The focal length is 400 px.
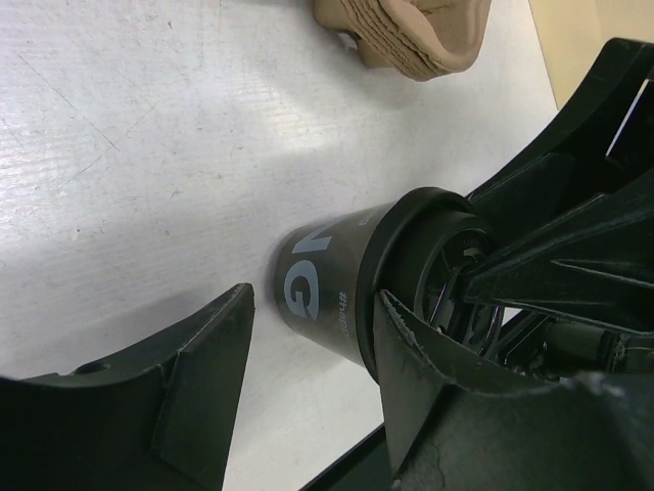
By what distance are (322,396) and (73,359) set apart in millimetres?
146

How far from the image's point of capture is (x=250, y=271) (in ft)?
0.73

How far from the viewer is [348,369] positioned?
27.4 centimetres

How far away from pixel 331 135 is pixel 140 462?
0.730ft

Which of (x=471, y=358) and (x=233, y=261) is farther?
(x=233, y=261)

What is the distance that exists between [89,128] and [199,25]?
7.7cm

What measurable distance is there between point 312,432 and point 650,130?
0.24 m

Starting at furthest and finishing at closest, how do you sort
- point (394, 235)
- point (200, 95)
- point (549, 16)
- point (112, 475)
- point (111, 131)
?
point (549, 16) → point (200, 95) → point (111, 131) → point (394, 235) → point (112, 475)

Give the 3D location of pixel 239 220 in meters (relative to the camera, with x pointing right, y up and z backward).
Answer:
(-0.046, 0.016, -0.218)

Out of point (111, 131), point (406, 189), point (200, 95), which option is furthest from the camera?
point (406, 189)

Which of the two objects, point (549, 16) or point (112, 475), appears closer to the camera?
point (112, 475)

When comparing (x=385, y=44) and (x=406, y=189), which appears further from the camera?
(x=406, y=189)

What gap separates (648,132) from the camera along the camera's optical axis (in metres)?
0.17

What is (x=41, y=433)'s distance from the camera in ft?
0.15

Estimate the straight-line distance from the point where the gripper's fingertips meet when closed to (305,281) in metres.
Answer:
0.04

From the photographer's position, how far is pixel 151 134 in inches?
7.39

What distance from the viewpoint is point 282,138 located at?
23.4cm

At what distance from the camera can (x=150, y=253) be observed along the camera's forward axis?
0.19 meters

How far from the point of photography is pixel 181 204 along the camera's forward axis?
0.20 metres

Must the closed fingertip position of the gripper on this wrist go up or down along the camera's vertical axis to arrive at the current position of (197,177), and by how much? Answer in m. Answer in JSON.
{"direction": "up", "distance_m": 0.054}

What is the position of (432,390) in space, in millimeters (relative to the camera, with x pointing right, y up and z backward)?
(18, -23, -65)

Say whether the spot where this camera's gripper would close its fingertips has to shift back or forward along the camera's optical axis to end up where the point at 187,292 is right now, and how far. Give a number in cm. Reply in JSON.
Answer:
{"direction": "forward", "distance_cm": 5.2}

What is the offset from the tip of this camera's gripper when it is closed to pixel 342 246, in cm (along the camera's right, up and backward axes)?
(1.3, 1.9, -2.5)

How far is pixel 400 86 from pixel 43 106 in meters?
0.23

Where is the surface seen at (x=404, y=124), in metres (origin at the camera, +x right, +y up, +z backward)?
(0.059, 0.094, -0.301)

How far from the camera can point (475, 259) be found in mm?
167
